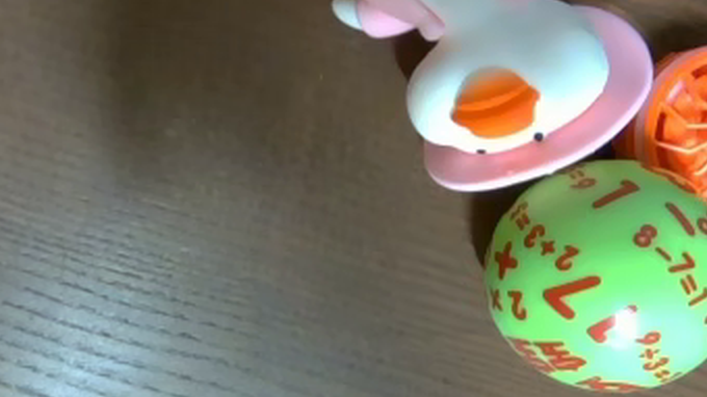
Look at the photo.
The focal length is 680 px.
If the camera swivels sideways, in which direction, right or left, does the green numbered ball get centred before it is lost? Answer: Right.
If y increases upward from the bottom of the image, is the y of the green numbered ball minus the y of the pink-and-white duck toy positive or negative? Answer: Negative.
